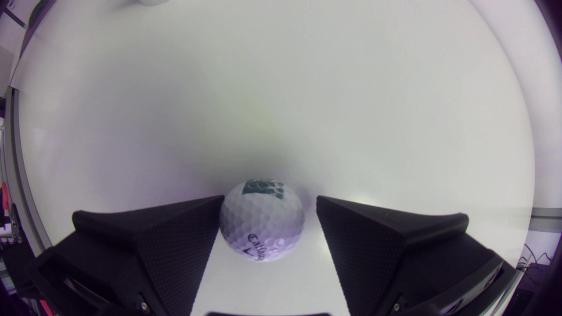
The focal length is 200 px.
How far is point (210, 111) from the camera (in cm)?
12.5
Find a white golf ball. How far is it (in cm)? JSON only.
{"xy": [262, 226], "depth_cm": 8.9}
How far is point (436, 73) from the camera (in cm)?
14.2
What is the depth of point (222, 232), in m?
0.099
